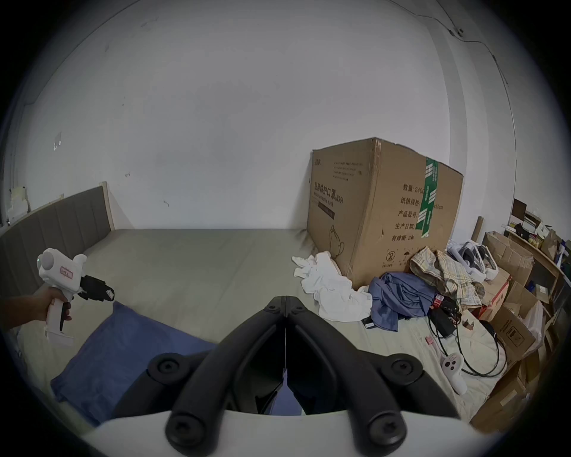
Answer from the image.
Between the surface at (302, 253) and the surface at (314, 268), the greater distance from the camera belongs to the surface at (302, 253).
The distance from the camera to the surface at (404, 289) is 46.5cm.
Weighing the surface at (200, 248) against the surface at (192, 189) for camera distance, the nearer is the surface at (200, 248).
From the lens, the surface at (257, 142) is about 87.1cm away.
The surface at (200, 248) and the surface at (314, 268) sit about 53.5cm from each other.
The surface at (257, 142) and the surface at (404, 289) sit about 98.8cm from each other.
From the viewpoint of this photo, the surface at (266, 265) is 66.3cm away.
